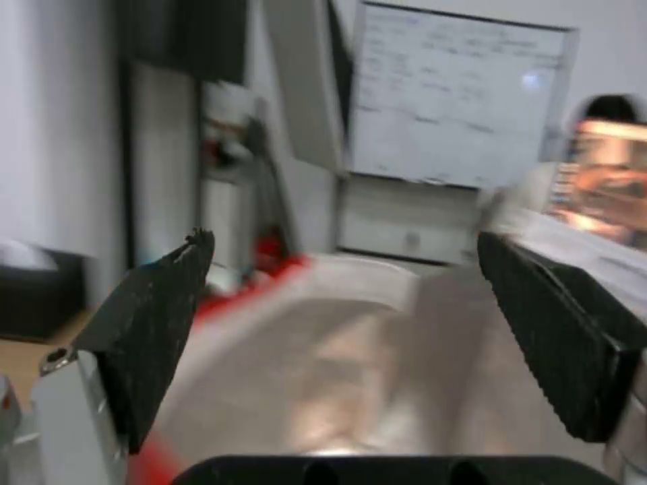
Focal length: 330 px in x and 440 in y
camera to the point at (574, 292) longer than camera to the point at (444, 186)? no
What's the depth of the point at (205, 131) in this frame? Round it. about 1.4m
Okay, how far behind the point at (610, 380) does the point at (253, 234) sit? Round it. about 2.5m
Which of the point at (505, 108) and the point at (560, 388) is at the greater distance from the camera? the point at (505, 108)
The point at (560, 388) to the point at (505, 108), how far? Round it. about 3.0m
